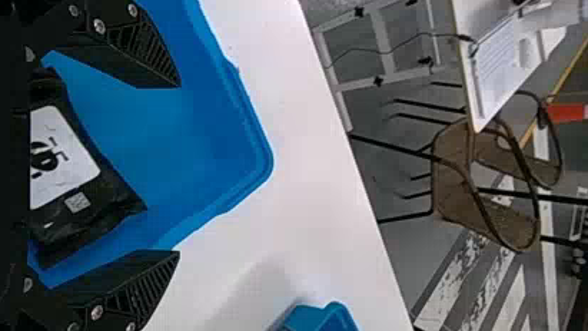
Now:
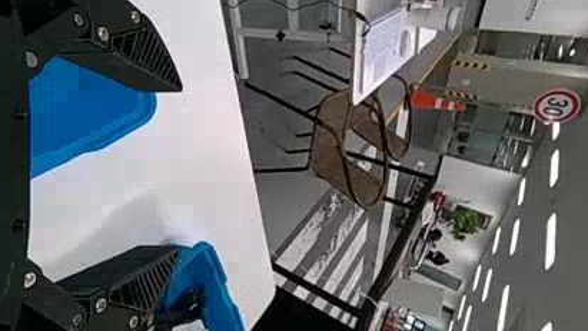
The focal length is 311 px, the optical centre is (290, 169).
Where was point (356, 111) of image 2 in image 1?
[479, 140]
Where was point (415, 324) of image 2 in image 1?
out of view
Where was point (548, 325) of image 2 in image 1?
out of view
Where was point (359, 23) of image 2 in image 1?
[464, 45]
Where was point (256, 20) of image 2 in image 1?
[351, 73]
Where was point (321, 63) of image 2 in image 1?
[425, 100]
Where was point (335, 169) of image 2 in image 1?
[467, 209]
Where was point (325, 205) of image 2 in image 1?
[461, 253]
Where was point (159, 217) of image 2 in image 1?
[287, 276]
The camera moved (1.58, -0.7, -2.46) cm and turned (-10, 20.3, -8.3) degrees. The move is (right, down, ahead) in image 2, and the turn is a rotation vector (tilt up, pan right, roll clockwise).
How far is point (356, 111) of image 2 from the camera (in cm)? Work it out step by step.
In image 1: (479, 140)
Lens distortion: small
With the camera's turn undone = (479, 140) rotated by (10, -20.3, 8.3) degrees = (359, 109)
Disparity in x = 359 - 356 = 3 px, too small to triangulate
Depth ≈ 199.0 cm
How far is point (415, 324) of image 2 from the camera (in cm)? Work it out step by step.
In image 1: out of view, so can't triangulate
Depth ≈ 881.4 cm
